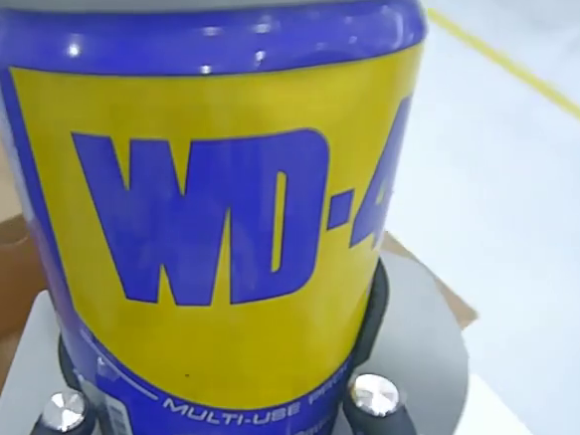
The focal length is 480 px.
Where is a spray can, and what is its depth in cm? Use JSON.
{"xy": [198, 46], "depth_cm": 5.2}
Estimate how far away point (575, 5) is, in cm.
238.0
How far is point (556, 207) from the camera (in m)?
1.55
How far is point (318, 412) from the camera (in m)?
0.09
